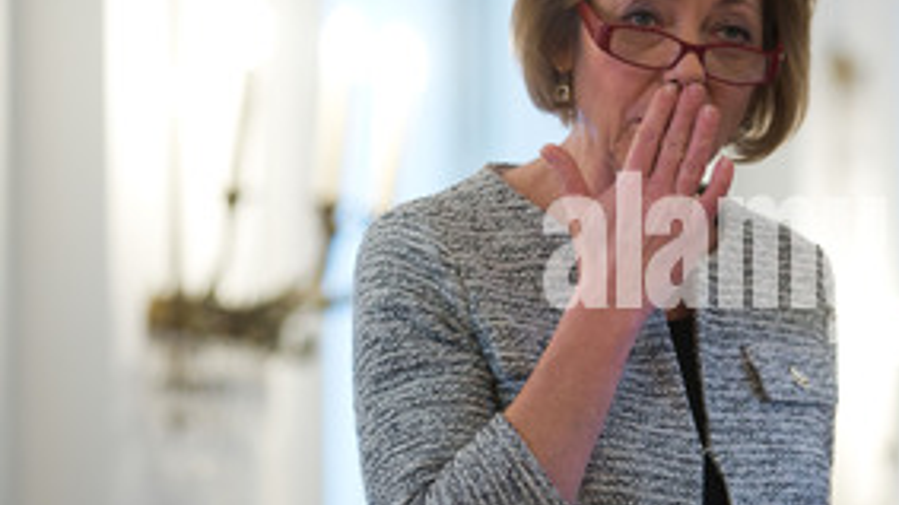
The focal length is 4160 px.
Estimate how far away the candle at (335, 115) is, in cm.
692.6
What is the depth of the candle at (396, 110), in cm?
730.9
